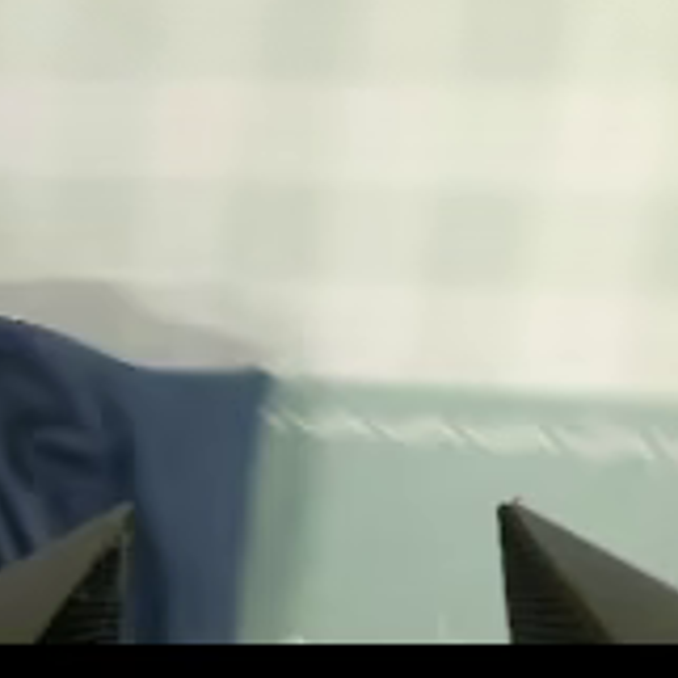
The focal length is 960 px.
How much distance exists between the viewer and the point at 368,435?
1.301 feet

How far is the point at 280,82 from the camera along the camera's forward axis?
390 millimetres

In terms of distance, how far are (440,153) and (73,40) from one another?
0.164 meters

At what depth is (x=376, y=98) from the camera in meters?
0.383

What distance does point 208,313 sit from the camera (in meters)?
0.407

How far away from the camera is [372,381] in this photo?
0.395 m

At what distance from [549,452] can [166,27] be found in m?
0.233

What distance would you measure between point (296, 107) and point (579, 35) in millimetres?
112

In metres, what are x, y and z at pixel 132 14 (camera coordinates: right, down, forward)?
(-0.086, -0.135, 0.400)

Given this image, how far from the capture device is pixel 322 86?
1.270 feet

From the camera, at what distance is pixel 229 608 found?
41.7 centimetres

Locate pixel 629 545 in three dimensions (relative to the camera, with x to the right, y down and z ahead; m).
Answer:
(0.111, 0.079, 0.374)

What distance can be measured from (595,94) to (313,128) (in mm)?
110

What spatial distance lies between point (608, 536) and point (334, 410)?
0.387 feet

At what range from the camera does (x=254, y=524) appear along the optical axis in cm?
40.9

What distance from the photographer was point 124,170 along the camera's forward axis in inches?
16.09

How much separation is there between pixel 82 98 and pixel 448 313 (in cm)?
18.0

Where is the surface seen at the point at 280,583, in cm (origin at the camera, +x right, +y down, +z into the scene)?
(-2.5, 10.4, 40.8)
